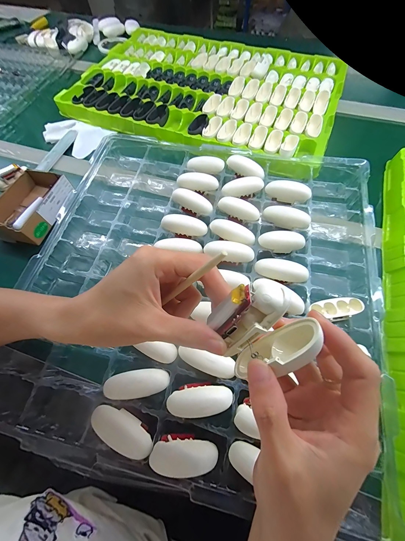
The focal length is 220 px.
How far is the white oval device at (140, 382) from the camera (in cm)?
23.1
